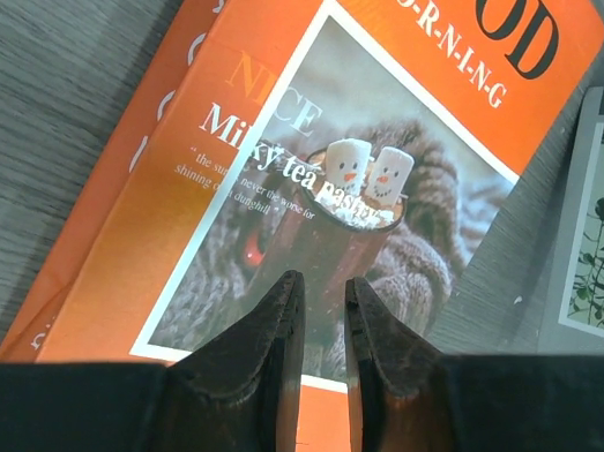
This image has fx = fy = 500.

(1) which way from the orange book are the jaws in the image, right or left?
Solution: left
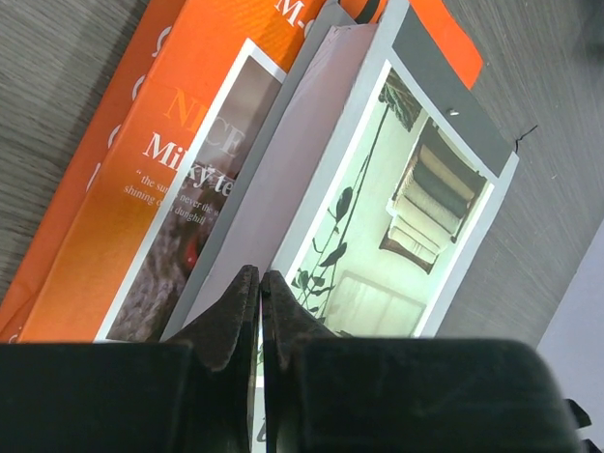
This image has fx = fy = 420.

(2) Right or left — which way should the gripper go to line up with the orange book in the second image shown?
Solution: left
